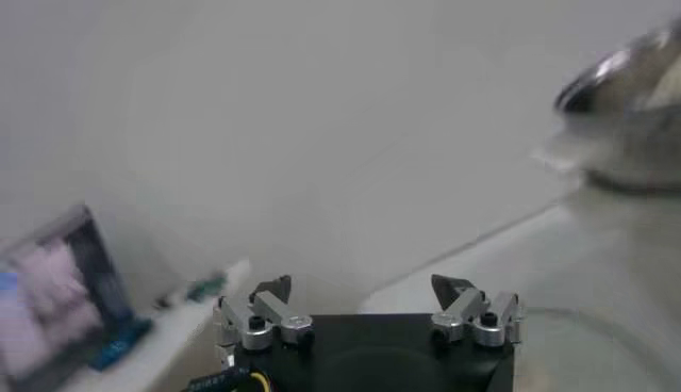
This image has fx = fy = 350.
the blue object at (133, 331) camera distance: 47.9 cm
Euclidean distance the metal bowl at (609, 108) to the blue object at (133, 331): 65.5 cm
